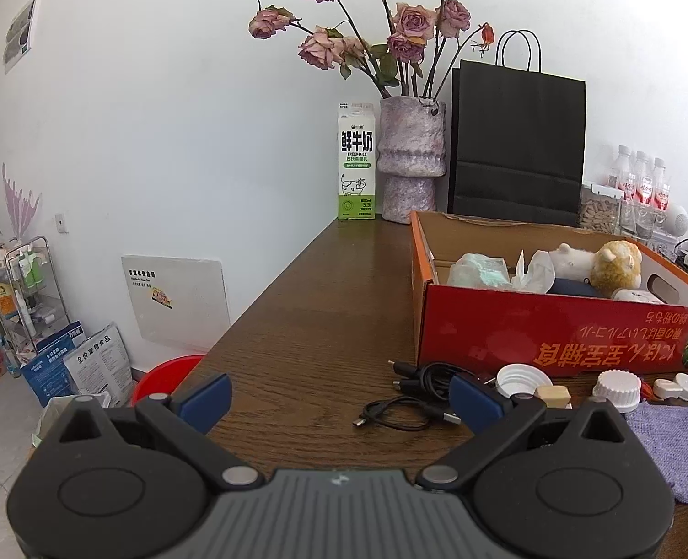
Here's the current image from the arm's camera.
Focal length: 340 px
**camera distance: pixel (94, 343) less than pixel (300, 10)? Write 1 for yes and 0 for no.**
0

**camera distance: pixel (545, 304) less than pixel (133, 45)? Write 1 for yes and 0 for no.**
1

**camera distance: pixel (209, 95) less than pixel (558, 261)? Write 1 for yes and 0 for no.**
0

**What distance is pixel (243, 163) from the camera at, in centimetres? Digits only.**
77.8

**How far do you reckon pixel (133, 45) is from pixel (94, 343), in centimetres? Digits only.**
104.3

